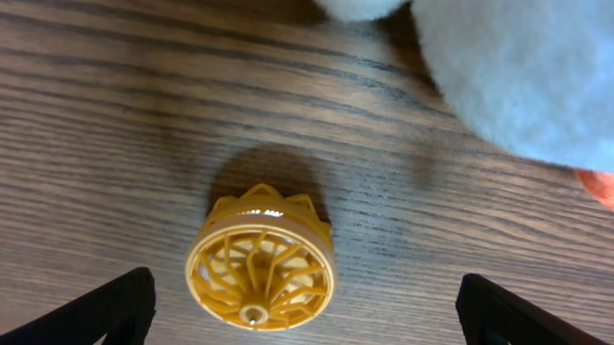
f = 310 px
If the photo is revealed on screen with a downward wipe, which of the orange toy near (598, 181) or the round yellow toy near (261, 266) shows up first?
The orange toy

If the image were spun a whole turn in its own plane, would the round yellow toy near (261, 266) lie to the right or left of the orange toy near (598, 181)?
Left

